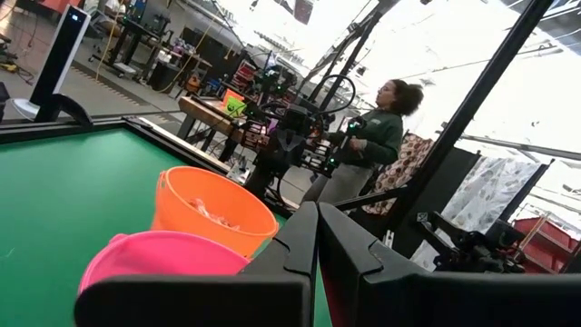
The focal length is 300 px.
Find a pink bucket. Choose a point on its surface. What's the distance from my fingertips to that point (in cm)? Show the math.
Where the fingertips would meet: pixel (319, 217), depth ≈ 11.0 cm
Pink bucket: pixel (162, 252), depth ≈ 23.8 cm
Forward = object depth - fingertip depth = 23.8 - 11.0 = 12.8 cm
Right of the fingertips ≈ -11.6 cm
Down from the fingertips ≈ 5.2 cm
Total distance = √(forward² + right² + down²) = √(12.8² + (-11.6)² + 5.2²) = 18.0 cm
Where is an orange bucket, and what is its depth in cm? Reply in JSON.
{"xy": [188, 184], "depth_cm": 39.7}
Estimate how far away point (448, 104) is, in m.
4.125
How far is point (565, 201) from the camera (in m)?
3.189
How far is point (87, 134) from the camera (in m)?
0.588
